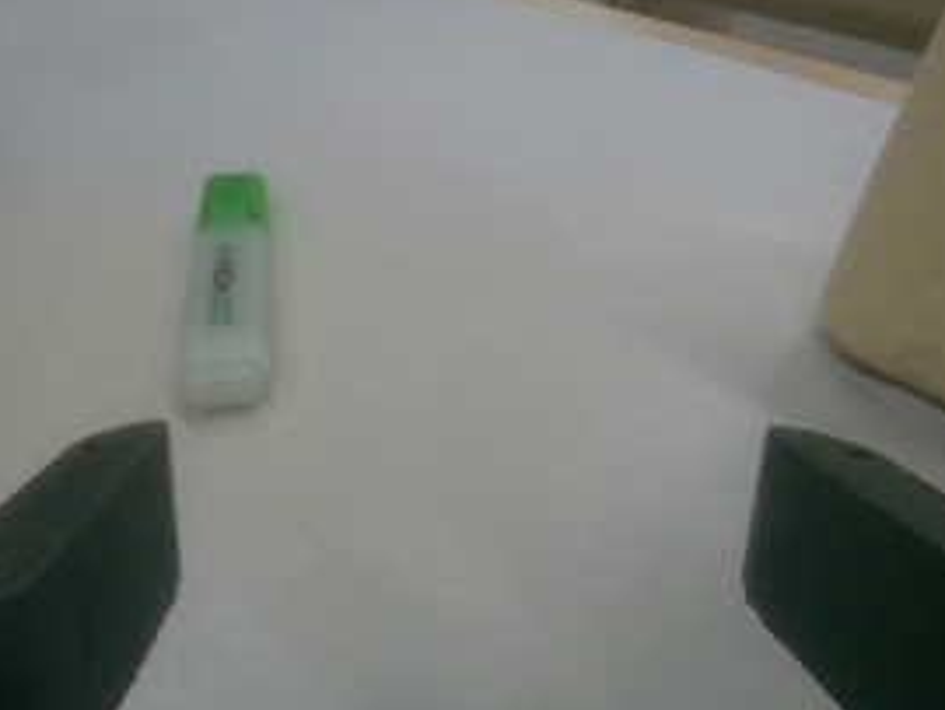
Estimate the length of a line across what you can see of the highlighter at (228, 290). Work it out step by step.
True size ≈ 2.3 cm
Edges: (190, 290), (267, 290)
Size in the image = 267 − 190 = 77 px
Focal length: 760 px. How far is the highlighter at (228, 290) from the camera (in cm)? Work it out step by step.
Distance from the camera = focal length × true size / size in the image = 760 × 2.3 / 77 = 22.7 cm
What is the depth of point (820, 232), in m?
0.280
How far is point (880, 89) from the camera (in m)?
0.419
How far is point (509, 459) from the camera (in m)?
0.199
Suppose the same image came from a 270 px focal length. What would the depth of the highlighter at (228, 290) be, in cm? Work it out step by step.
Distance from the camera = focal length × true size / size in the image = 270 × 2.3 / 77 = 8.1 cm
